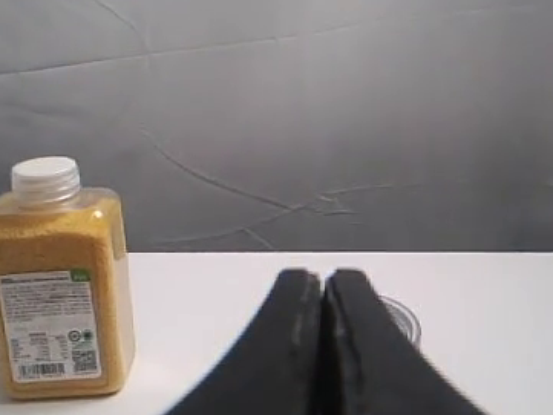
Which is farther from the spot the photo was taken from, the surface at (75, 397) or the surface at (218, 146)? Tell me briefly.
Looks like the surface at (218, 146).
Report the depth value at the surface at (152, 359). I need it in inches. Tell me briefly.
Roughly 22.5 inches.
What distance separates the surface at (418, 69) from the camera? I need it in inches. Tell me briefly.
Roughly 35.8 inches.
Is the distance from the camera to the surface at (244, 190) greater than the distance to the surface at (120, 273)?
Yes.
